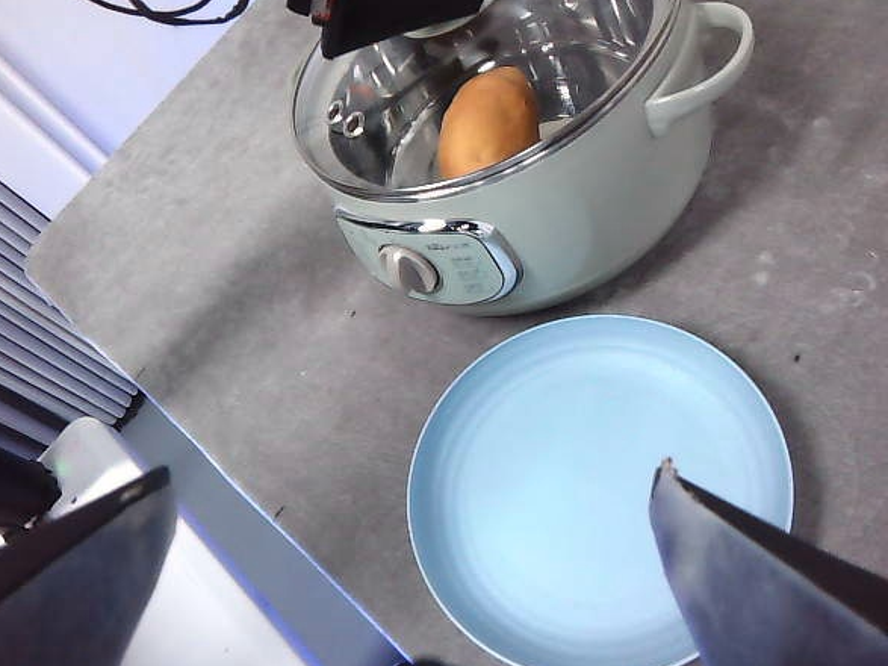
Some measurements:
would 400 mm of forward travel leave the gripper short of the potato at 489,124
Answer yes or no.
No
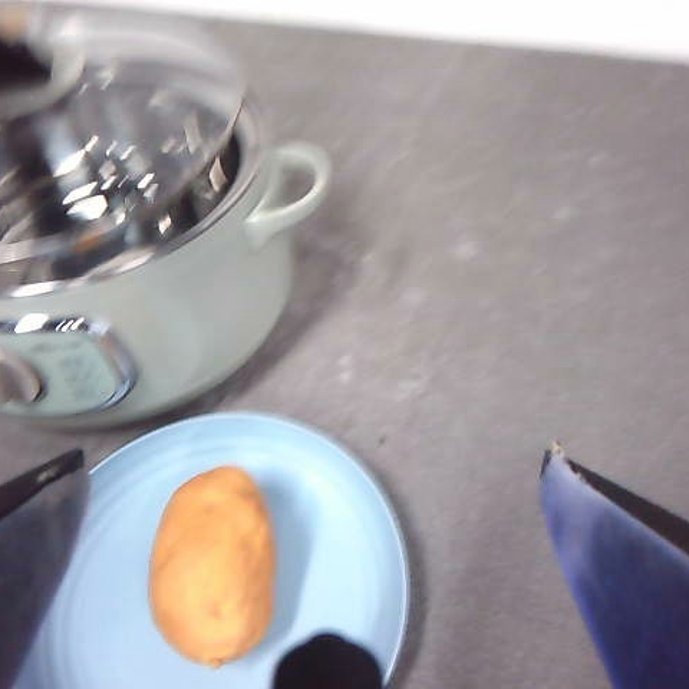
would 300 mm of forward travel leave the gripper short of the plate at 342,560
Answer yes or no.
No
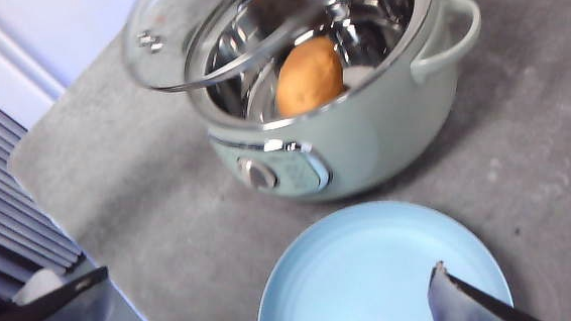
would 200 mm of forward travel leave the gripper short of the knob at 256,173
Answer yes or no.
Yes
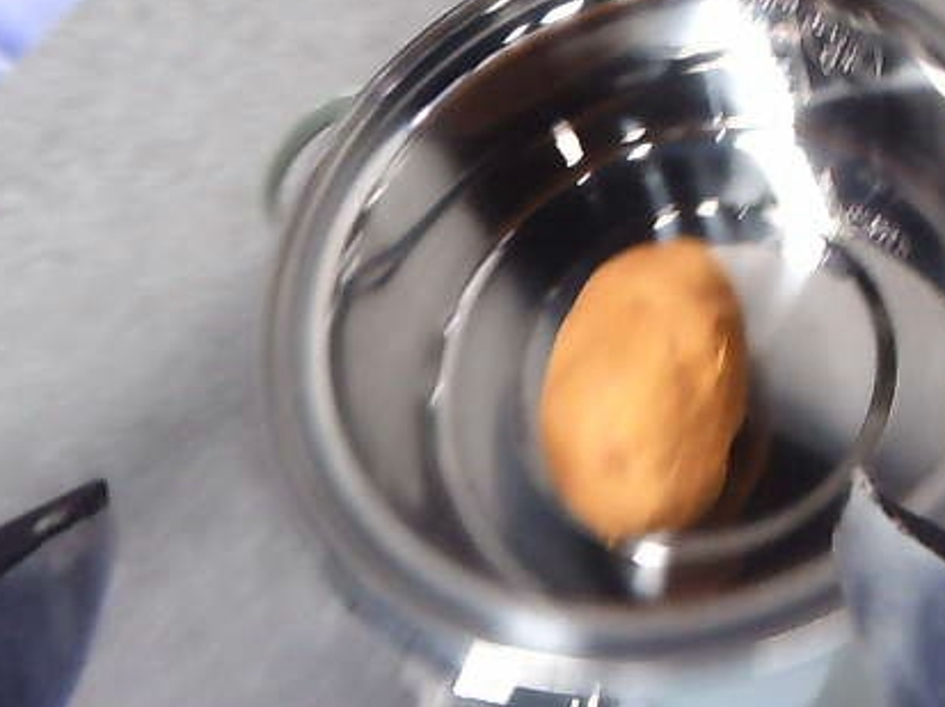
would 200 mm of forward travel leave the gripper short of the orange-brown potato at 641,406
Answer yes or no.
No
